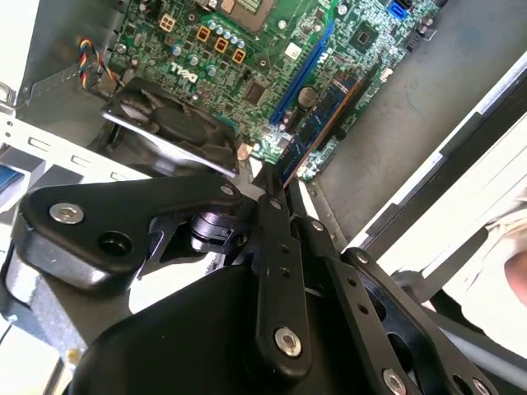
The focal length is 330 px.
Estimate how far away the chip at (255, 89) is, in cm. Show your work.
True size ~ 2.3 cm
Edges: (249, 102), (260, 82)
Apparent size = sqrt((260 - 249)**2 + (102 - 82)**2) = 23 px
Distance = focal length * true size / apparent size = 330 * 2.3 / 23 = 33.0 cm
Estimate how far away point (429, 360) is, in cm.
8.4
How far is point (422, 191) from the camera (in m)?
0.224
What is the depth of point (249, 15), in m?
0.289
